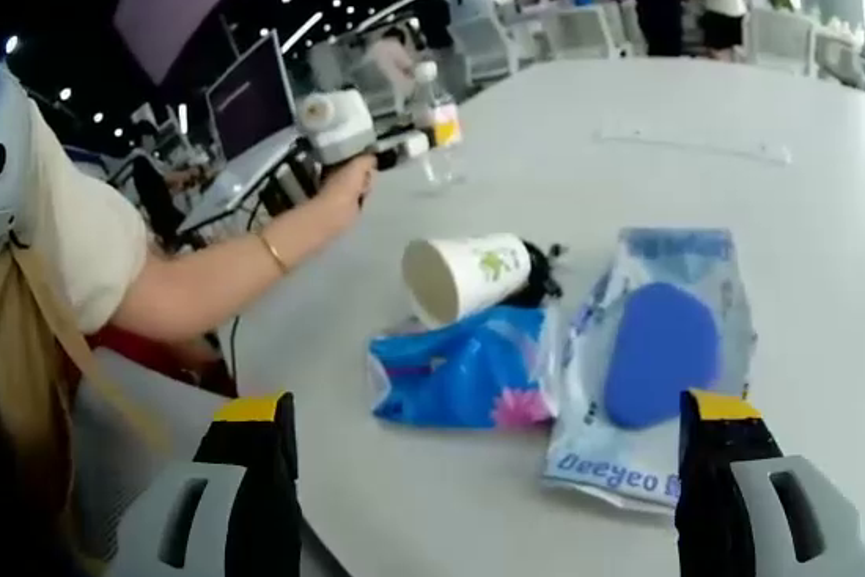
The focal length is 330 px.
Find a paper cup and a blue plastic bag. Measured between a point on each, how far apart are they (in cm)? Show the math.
Paper cup: pixel (455, 277), depth ≈ 21.4 cm
Blue plastic bag: pixel (480, 371), depth ≈ 19.7 cm
Difference across the image ≈ 6.0 cm
Depth difference = 21.4 - 19.7 = 1.7 cm
Straight-line distance = √(difference across the image² + depth difference²) = √(6.0² + 1.7²) = 6.2 cm
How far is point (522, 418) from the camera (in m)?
0.177
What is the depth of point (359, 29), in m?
3.799
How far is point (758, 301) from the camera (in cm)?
19.0
